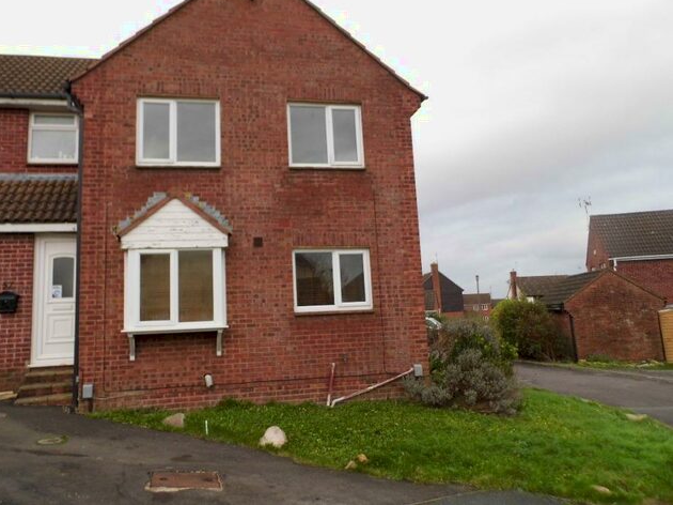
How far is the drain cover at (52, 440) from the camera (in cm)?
589.8
